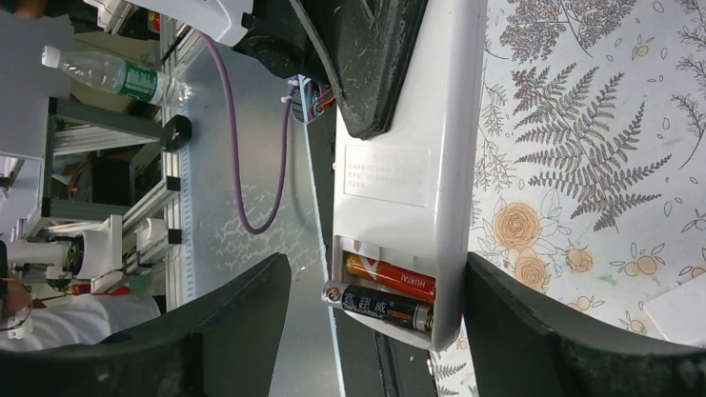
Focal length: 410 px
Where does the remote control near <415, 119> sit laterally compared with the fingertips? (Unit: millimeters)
right by 13 millimeters

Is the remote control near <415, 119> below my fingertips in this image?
no

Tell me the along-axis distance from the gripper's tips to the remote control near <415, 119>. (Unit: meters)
0.021 meters

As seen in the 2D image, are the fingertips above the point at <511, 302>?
yes

